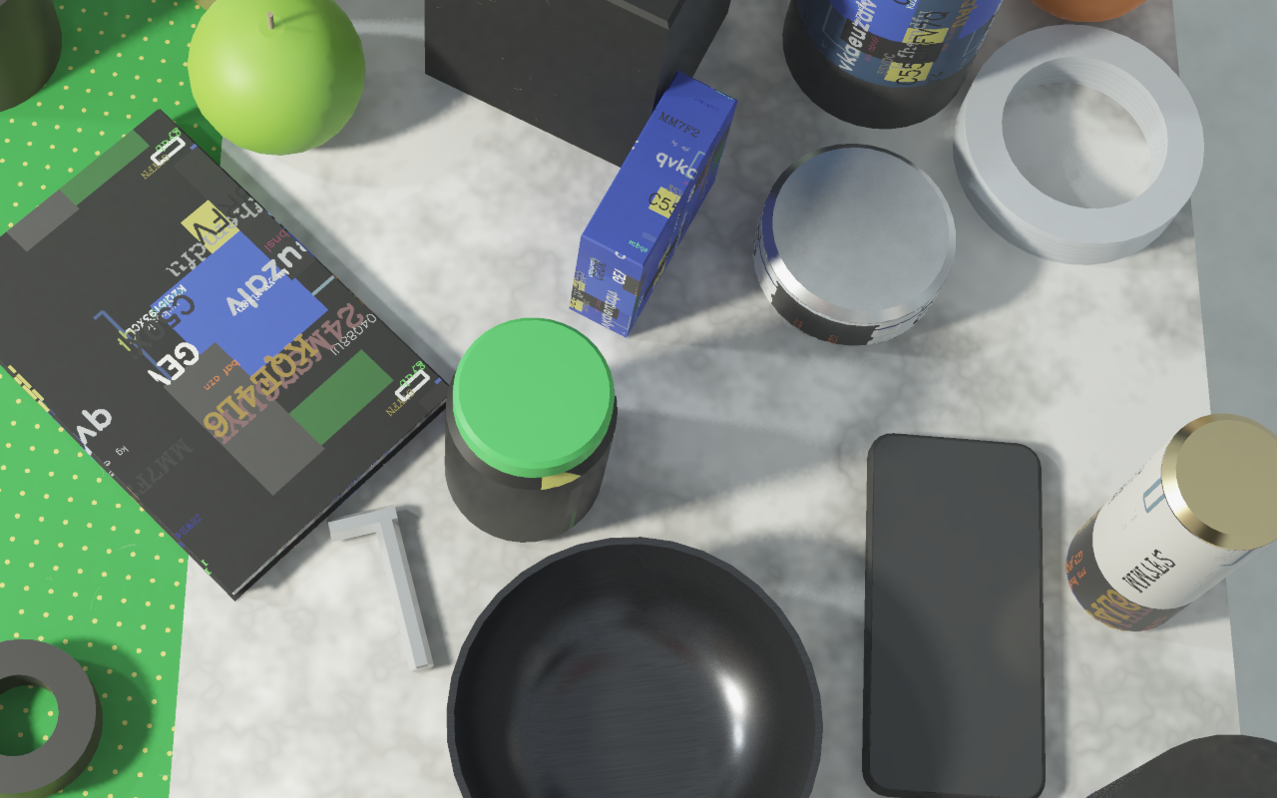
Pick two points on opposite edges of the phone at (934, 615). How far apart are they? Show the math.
Physical size: about 7.6 cm
Edges: (864, 615), (1043, 615)
Size in pixels = 1043 - 864 = 179 px
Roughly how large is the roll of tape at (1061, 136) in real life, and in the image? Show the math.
Physical size: about 10.8 cm
Edges: (971, 87), (1185, 203)
Size in pixels = sqrt((1185 - 971)^2 + (203 - 87)^2) = 243 px
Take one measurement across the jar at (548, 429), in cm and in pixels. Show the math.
Physical size: about 6.5 cm
Edges: (445, 429), (615, 429)
Size in pixels = 615 - 445 = 170 px
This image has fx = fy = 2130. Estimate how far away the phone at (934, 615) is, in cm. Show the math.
Depth = focal length * physical size / size in pixels = 2130 * 7.6 / 179 = 90.4 cm
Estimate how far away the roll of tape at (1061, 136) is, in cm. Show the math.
Depth = focal length * physical size / size in pixels = 2130 * 10.8 / 243 = 94.7 cm
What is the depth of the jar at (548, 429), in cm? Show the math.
Depth = focal length * physical size / size in pixels = 2130 * 6.5 / 170 = 81.4 cm
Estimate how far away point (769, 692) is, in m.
0.854
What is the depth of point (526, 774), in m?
0.847
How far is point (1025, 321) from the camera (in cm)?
94.4
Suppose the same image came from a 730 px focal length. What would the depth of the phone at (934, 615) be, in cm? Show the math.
Depth = focal length * physical size / size in pixels = 730 * 7.6 / 179 = 31.0 cm
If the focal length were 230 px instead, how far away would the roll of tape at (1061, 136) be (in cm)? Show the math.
Depth = focal length * physical size / size in pixels = 230 * 10.8 / 243 = 10.2 cm
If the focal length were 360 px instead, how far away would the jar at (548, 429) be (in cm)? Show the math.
Depth = focal length * physical size / size in pixels = 360 * 6.5 / 170 = 13.8 cm
